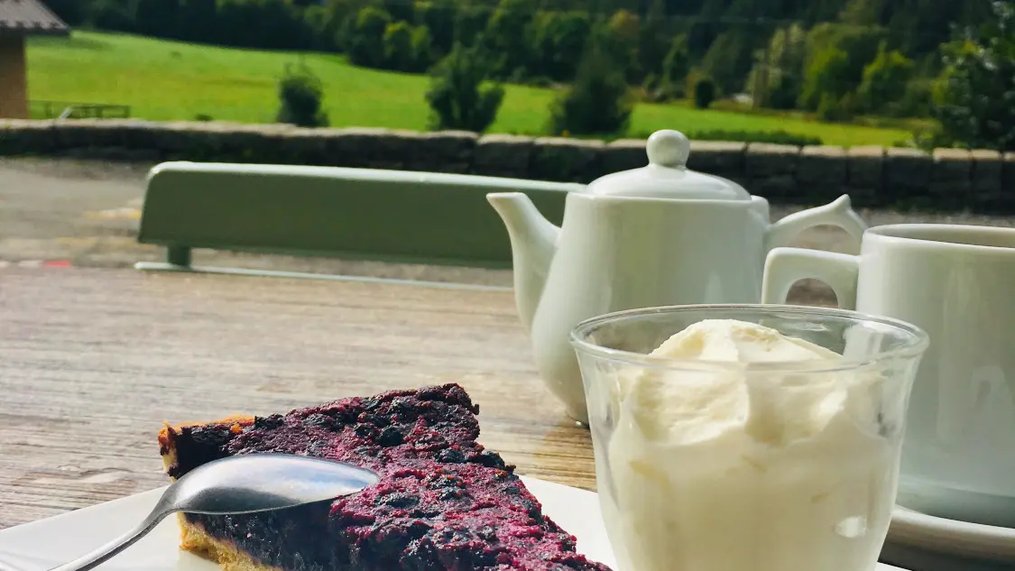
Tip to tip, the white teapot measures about 6 inches.
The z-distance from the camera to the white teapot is 23 inches.
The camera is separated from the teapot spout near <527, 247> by 25 inches.
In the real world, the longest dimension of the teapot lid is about 3 inches.
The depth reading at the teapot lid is 24 inches.
